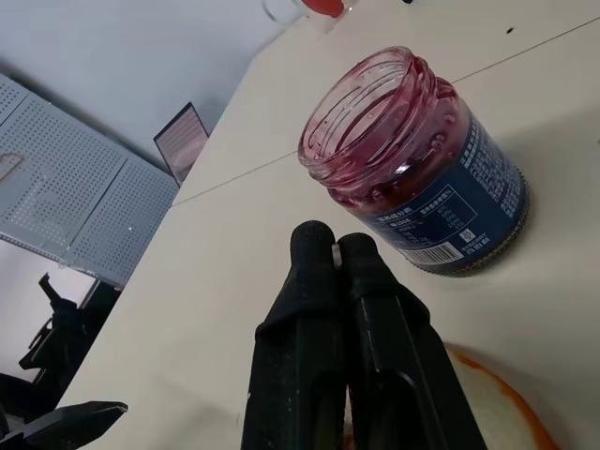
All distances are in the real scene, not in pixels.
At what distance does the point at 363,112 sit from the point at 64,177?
1.495 metres

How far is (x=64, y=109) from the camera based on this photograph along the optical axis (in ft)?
4.634

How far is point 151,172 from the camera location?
151.7cm

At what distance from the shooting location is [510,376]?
12.1cm

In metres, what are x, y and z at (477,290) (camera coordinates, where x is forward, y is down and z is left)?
(0.146, 0.026, -0.072)

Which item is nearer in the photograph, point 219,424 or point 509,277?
point 509,277

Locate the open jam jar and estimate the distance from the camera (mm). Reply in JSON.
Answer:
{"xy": [421, 158], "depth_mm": 117}

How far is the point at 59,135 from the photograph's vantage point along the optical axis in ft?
4.372

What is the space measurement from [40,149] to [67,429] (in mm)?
1413

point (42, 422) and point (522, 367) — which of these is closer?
point (522, 367)

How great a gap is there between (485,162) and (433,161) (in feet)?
0.079

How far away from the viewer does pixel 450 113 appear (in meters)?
0.121

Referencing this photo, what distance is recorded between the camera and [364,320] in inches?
2.55

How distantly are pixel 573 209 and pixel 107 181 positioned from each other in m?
1.545

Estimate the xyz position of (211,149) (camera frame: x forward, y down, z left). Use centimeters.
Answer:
(66.8, -13.7, 15.4)

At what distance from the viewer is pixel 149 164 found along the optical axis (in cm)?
151.3

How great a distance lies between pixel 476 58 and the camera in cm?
22.6

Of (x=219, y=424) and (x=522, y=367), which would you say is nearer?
(x=522, y=367)
